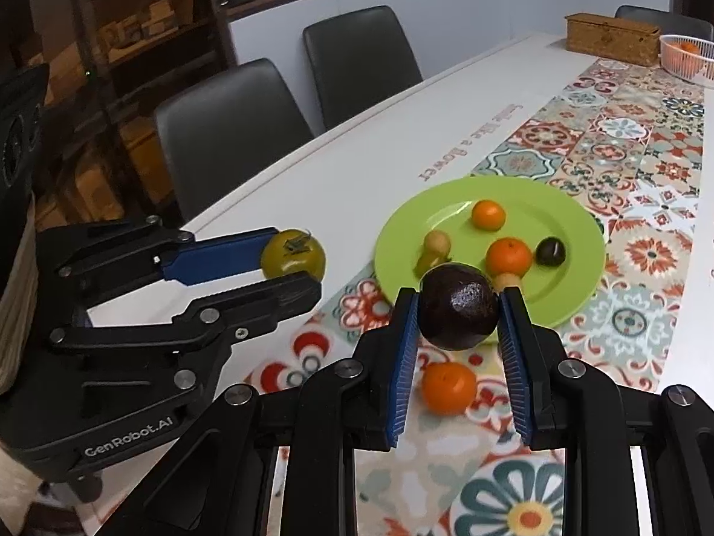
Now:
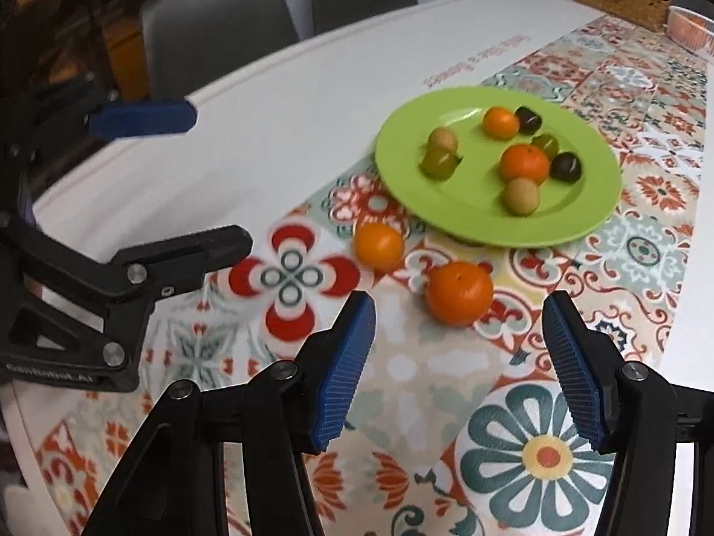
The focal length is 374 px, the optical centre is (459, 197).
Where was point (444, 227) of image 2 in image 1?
hidden
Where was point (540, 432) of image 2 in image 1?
[523, 498]
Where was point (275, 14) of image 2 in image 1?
[282, 106]
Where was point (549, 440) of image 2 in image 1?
[531, 505]
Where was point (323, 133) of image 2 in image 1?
[330, 241]
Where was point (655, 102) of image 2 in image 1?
[648, 152]
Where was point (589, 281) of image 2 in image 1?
hidden
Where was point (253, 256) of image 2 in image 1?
[278, 362]
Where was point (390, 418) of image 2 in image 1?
[396, 491]
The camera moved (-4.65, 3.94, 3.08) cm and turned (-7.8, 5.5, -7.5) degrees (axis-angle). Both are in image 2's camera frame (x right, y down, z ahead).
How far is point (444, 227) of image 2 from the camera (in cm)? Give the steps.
Match in image 1: hidden, so can't triangulate
Depth by eye ≈ 25.3 cm
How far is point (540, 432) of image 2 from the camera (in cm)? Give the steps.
Match in image 1: (523, 498)
Lens distortion: too large to triangulate
Depth by eye ≈ 17.7 cm
